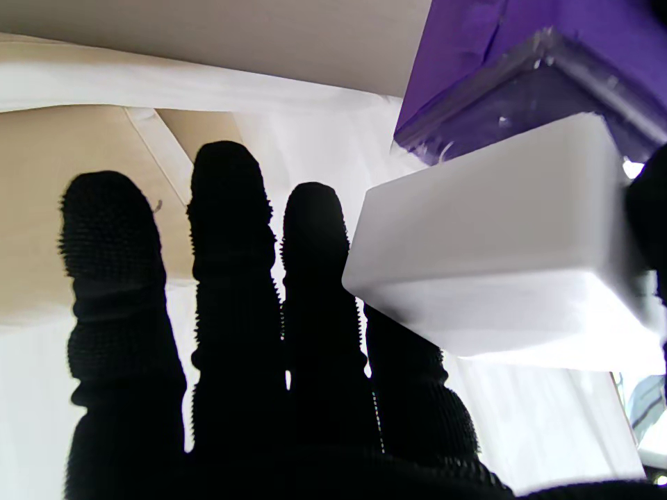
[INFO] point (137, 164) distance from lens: 39.9 cm
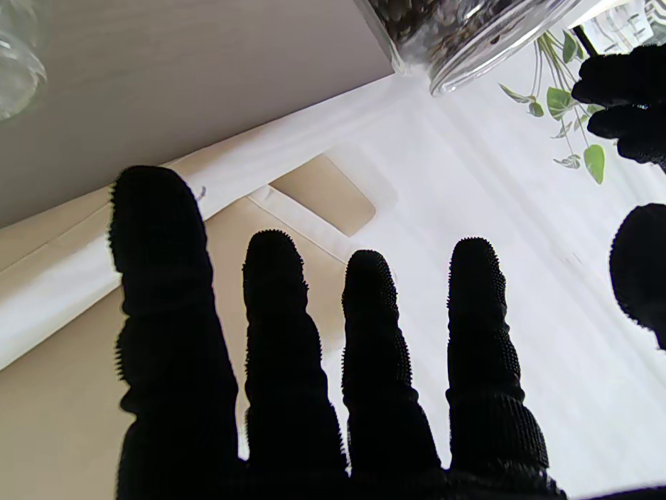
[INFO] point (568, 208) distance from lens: 69.6 cm
